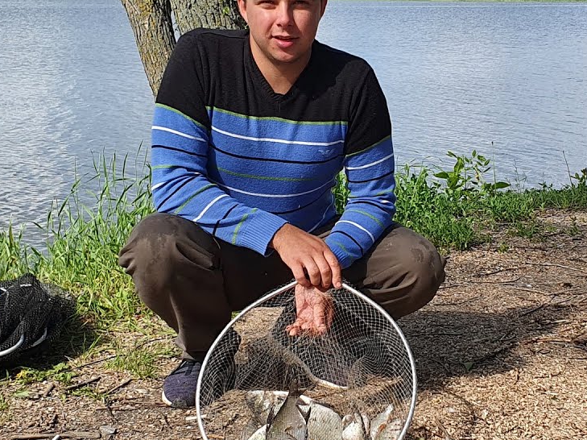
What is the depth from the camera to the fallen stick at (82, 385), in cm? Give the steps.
Edges: (64, 390), (101, 377)
Real span across the line of sight ~ 14.5 cm
Span in pixels = sqrt((101 - 64)**2 + (390 - 377)**2) = 39 px
Focal length ~ 880 px
Depth = focal length * real span / span in pixels = 880 * 14.5 / 39 = 327.2 cm
